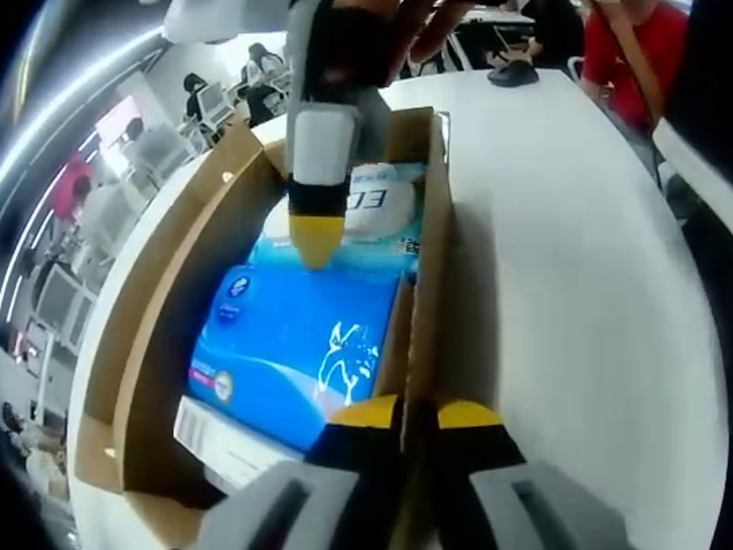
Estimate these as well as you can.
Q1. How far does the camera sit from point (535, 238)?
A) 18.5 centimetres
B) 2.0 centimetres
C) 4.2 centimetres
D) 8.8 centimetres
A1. A

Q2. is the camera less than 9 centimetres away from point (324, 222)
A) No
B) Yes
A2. A

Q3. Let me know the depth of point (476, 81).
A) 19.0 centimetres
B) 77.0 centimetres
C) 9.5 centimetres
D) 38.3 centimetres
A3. D

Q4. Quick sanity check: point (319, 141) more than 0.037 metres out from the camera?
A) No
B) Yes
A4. B

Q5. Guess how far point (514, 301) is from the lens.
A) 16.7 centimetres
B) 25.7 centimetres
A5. A

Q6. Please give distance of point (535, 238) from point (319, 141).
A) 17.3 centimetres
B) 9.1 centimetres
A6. A

